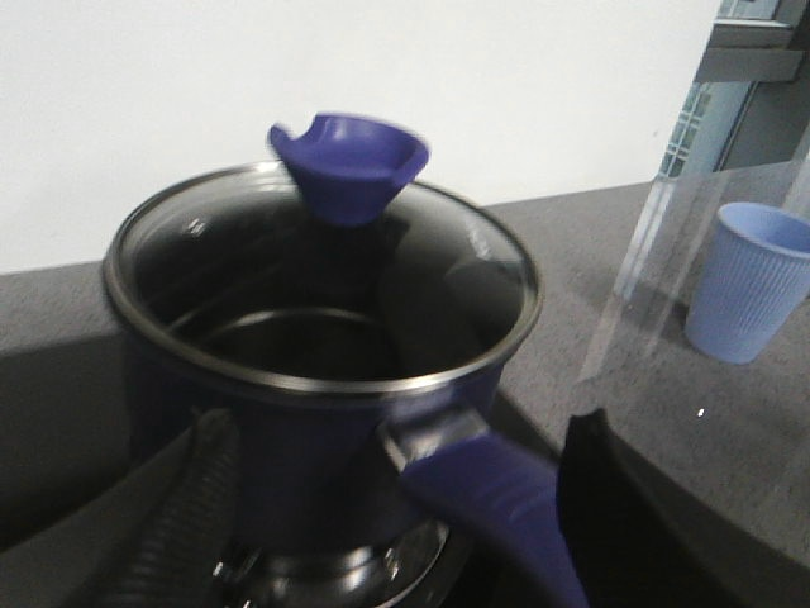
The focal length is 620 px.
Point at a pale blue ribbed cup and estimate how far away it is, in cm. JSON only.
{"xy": [754, 279], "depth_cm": 45.7}
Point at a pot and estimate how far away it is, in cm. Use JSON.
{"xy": [287, 285], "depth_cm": 22.6}
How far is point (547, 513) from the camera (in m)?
0.156
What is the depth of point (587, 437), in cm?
9.8
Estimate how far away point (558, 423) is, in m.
0.401
